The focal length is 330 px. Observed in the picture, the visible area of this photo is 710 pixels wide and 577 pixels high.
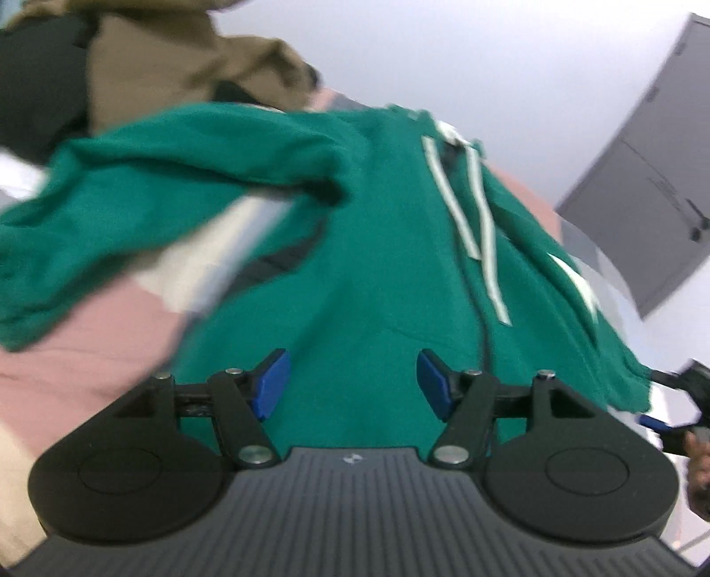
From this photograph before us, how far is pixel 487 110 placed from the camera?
4.658ft

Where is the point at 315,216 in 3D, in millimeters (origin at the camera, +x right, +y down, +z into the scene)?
(-42, -70, 360)

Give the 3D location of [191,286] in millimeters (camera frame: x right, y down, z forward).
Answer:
(-140, 6, 265)

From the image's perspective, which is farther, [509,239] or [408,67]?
[408,67]

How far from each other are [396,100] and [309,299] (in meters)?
1.55

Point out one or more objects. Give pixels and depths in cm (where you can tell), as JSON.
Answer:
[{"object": "patchwork cover", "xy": [89, 355], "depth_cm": 18.6}, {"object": "brown garment", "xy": [177, 66], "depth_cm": 31.2}, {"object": "green hoodie", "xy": [377, 289]}, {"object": "grey cabinet", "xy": [643, 187]}, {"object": "pale wall", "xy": [443, 53], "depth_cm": 125.2}]

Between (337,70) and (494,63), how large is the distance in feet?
2.55

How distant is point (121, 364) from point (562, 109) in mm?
1930

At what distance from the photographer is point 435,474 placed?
5.3 cm

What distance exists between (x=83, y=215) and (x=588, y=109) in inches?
78.76

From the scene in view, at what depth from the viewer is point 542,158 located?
152.8cm

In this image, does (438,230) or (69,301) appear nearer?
(69,301)

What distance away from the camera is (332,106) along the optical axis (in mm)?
610

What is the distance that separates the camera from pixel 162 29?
0.919 ft

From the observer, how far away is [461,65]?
128.1 cm

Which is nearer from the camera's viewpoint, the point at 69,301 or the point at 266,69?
the point at 69,301

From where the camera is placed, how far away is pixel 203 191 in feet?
1.02

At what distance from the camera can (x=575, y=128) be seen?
4.429 ft
